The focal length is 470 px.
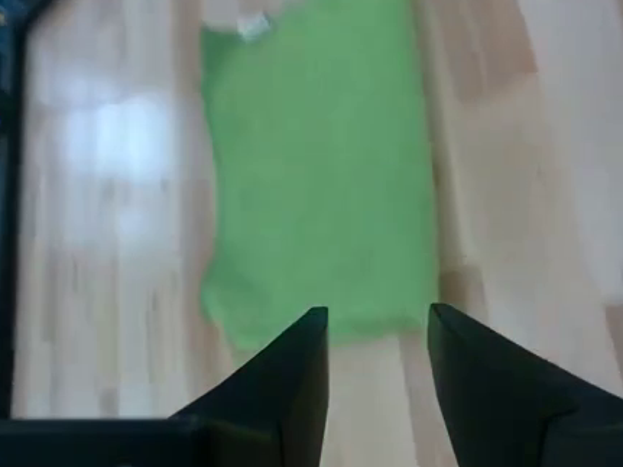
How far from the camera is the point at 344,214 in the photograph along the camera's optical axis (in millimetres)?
260

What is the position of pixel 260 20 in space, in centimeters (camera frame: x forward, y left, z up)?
(33.3, 3.5, 14.9)

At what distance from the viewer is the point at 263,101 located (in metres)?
0.317

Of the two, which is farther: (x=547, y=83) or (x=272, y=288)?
(x=272, y=288)

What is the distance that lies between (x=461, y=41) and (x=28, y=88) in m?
0.610

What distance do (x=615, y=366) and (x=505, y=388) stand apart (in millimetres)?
138

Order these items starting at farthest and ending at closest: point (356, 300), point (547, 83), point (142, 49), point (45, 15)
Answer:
point (45, 15) → point (142, 49) → point (356, 300) → point (547, 83)

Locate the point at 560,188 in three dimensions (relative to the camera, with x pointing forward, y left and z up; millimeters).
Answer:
(191, -104, 19)

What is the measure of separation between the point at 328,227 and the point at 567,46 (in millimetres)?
144

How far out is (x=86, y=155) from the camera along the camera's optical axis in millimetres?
486

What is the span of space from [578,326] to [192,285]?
24.9 cm

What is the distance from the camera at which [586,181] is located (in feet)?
0.607

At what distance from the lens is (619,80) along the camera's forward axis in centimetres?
18.3

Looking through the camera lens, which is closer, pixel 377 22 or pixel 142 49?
pixel 377 22

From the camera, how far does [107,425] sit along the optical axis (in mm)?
35

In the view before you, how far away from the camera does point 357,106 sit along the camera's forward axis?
26.6 cm

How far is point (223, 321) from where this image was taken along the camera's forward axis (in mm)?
312

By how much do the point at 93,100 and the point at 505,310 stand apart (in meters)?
0.461

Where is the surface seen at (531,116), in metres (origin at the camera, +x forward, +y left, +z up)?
(0.203, -0.097, 0.052)

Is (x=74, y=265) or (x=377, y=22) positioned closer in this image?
(x=377, y=22)

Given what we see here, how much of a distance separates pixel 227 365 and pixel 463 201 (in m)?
0.183

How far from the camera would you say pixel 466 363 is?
79 millimetres

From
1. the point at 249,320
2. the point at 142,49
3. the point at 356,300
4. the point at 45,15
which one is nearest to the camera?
the point at 356,300
